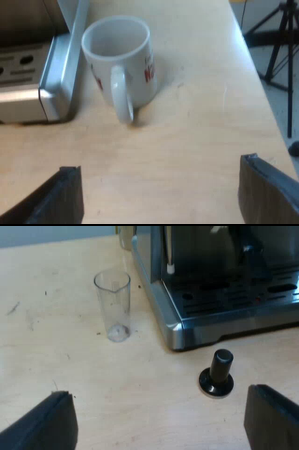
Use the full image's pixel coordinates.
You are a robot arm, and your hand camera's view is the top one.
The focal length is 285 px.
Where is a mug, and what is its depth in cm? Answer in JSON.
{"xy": [123, 65], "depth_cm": 32.1}
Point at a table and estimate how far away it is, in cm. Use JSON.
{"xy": [201, 135], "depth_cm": 35.0}
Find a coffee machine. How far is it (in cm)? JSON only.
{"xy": [28, 70], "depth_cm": 37.2}
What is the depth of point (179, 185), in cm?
31.3
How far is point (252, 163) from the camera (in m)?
0.102
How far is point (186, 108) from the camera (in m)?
0.379
